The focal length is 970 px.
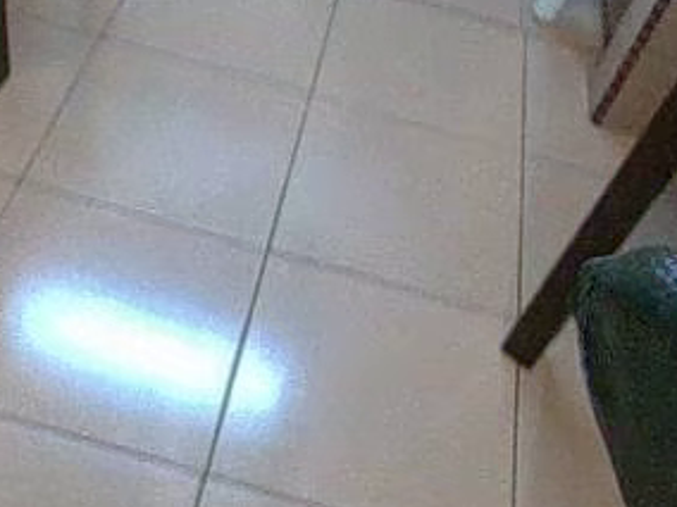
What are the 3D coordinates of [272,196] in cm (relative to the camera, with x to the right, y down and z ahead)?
(-7.5, -6.4, 110.0)

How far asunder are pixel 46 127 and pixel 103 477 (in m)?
0.454

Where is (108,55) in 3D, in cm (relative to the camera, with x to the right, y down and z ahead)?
(-29.1, -25.0, 120.9)

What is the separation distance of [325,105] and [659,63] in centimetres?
41.6

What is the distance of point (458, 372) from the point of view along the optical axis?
995 millimetres

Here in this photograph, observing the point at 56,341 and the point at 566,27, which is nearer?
the point at 56,341

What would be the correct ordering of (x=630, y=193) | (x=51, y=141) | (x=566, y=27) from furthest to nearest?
1. (x=566, y=27)
2. (x=51, y=141)
3. (x=630, y=193)

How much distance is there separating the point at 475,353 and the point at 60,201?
0.464 m

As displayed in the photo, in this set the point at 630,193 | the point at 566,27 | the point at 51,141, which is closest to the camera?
the point at 630,193

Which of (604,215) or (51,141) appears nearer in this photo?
(604,215)

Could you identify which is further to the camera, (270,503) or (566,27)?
(566,27)

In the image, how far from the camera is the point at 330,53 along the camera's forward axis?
1.313m

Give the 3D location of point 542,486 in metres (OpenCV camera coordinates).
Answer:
(0.188, 0.218, 0.931)

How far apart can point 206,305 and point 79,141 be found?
271 mm

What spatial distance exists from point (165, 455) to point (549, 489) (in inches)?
14.14

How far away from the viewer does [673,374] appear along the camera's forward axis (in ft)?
0.286

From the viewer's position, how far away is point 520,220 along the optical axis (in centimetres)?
116.9

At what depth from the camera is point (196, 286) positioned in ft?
3.236

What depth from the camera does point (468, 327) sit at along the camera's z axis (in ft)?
3.398

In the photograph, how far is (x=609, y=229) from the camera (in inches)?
34.37

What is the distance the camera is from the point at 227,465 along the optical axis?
0.863m

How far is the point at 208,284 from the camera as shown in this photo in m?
0.992

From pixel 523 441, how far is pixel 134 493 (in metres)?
0.378
